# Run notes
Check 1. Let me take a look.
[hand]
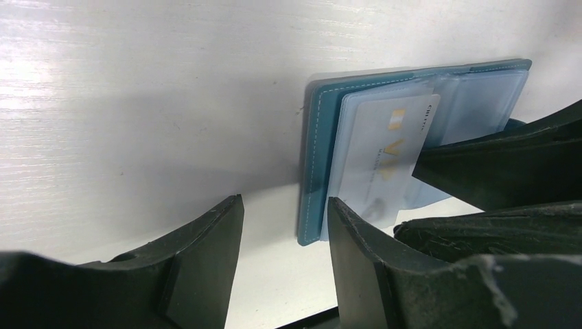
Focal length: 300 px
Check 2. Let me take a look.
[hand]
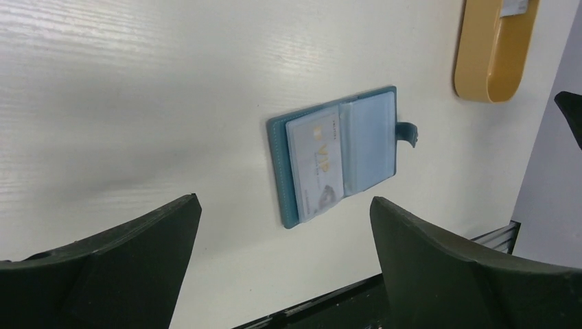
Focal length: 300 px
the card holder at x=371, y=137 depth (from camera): 31 cm
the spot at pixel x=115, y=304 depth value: 8 cm
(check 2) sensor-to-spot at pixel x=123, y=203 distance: 20 cm
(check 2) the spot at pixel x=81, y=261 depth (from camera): 7 cm
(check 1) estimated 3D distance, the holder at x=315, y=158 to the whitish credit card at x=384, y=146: 4 cm
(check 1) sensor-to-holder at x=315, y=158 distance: 15 cm
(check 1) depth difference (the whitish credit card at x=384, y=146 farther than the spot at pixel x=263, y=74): 4 cm
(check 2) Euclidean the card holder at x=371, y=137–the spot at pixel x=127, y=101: 22 cm
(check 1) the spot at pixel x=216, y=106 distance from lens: 12 cm
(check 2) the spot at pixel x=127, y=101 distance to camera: 18 cm
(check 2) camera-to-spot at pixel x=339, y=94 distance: 28 cm
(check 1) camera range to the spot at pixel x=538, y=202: 17 cm
